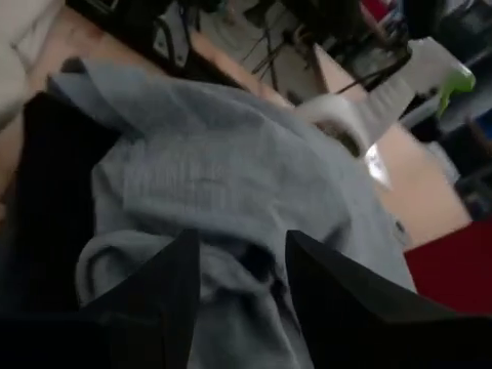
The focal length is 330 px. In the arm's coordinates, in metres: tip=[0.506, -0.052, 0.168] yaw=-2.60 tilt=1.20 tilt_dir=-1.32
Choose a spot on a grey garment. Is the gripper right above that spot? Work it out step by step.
Grey garment: at (220, 168)
Going straight down, the gripper lands at: (68, 360)
Offset right in the image ~ -0.003 m
Offset up in the image ~ 0.037 m
Image right, in the arm's axes = (cos(yaw), sin(yaw)) = (cos(-2.60), sin(-2.60)) = (-0.857, -0.516)
Image up, in the arm's axes = (-sin(yaw), cos(yaw)) = (0.516, -0.857)
Move = offset right * image right + offset up * image up = -0.003 * (-0.857, -0.516) + 0.037 * (0.516, -0.857) = (0.022, -0.030) m
Goal = tip + move = (0.506, -0.052) + (0.022, -0.030) = (0.528, -0.082) m
Length of the move = sqrt(0.022**2 + (-0.030)**2) = 0.037 m
Lined up (within 0.02 m)? 0.037 >= 0.02, so no
